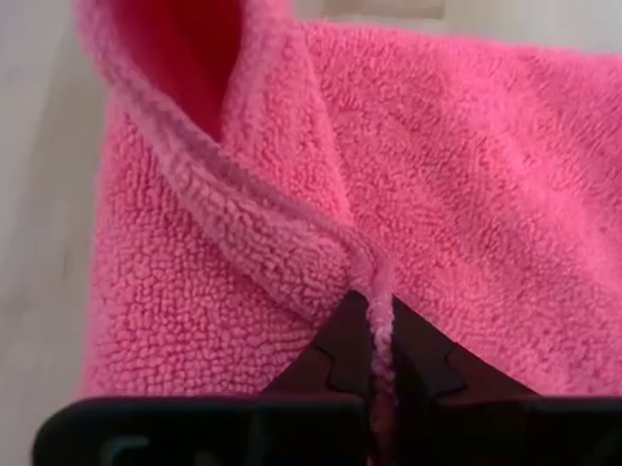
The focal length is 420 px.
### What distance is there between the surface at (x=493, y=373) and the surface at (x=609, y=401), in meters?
approx. 0.030 m

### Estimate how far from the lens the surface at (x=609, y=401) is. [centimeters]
approx. 3.4 cm

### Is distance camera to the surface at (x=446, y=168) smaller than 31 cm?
yep

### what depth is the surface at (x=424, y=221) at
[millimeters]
approx. 122 mm

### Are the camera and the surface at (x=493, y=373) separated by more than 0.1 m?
nope

